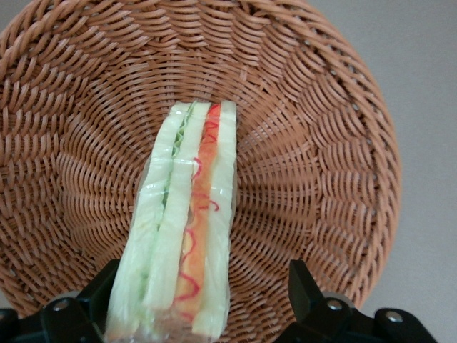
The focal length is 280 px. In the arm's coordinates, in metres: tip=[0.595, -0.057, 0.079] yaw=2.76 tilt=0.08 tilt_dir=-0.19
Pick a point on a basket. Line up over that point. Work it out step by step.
Basket: at (313, 143)
Going straight down, the gripper lands at: (209, 263)
Offset right in the image ≈ 0.071 m
Offset up in the image ≈ 0.066 m
Image right, in the arm's axes = (cos(yaw), sin(yaw)) = (cos(2.76), sin(2.76)) = (-0.928, 0.372)
Image up, in the arm's axes = (-sin(yaw), cos(yaw)) = (-0.372, -0.928)
Move = offset right * image right + offset up * image up = 0.071 * (-0.928, 0.372) + 0.066 * (-0.372, -0.928) = (-0.090, -0.035) m
Target = tip + move = (0.595, -0.057) + (-0.090, -0.035) = (0.505, -0.092) m
Distance to move = sqrt((-0.090)^2 + (-0.035)^2) = 0.097 m
Already lined up (within 0.02 m)? 0.097 >= 0.02, so no
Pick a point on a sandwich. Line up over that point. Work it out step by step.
Sandwich: at (186, 221)
Going straight down, the gripper lands at: (209, 263)
Offset right in the image ≈ -0.009 m
Offset up in the image ≈ 0.033 m
Image right, in the arm's axes = (cos(yaw), sin(yaw)) = (cos(2.76), sin(2.76)) = (-0.928, 0.372)
Image up, in the arm's axes = (-sin(yaw), cos(yaw)) = (-0.372, -0.928)
Move = offset right * image right + offset up * image up = -0.009 * (-0.928, 0.372) + 0.033 * (-0.372, -0.928) = (-0.004, -0.034) m
Target = tip + move = (0.595, -0.057) + (-0.004, -0.034) = (0.591, -0.091) m
Distance to move = sqrt((-0.004)^2 + (-0.034)^2) = 0.034 m
Already lined up (within 0.02 m)? 0.034 >= 0.02, so no
